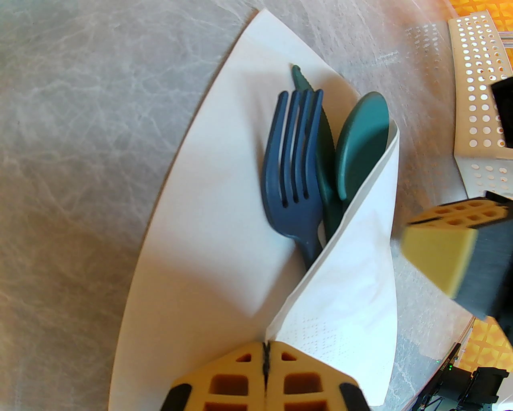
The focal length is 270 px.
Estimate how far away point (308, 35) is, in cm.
9.0
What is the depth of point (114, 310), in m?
0.064
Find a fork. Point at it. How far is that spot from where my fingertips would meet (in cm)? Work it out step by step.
Where the fingertips would meet: at (242, 338), depth: about 9.2 cm
Fork: at (293, 204), depth: about 8.6 cm
Forward = object depth - fingertip depth = 8.6 - 9.2 = -0.6 cm
Right of the fingertips: about 1.7 cm
Down from the fingertips: about -4.9 cm
Straight-line distance = sqrt(forward^2 + right^2 + down^2) = sqrt((-0.6)^2 + 1.7^2 + (-4.9)^2) = 5.2 cm
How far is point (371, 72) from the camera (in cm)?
11.4
